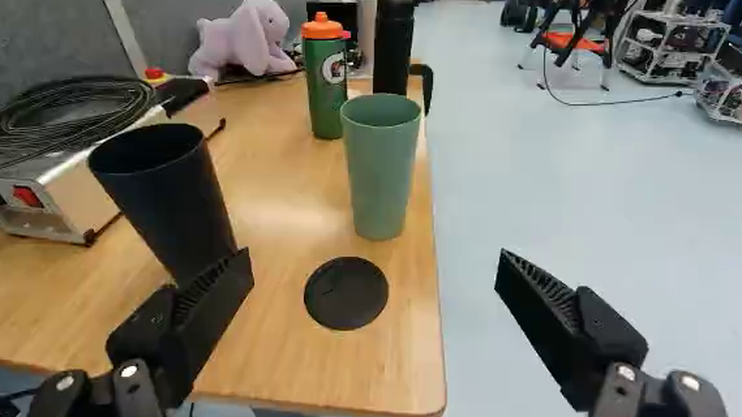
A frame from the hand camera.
Facing the camera, which way do I nudge the green bottle located at (325,37) so it gets nearer the black cup located at (157,172), my right or left? Answer: Right
Suppose a person claims the green bottle located at (325,37) is closer to the lens than the plush elephant located at (243,39). Is that person right or wrong? Answer: Right
Under the rule 'ignore the plush elephant located at (243,39) unless it is the farther of it and the green bottle located at (325,37) from the lens', is the plush elephant located at (243,39) ignored? Answer: No
Suppose the frame gets spun around a half turn. Would the black cup located at (157,172) then be to the left or right of the green bottle located at (325,37)? Answer: Right
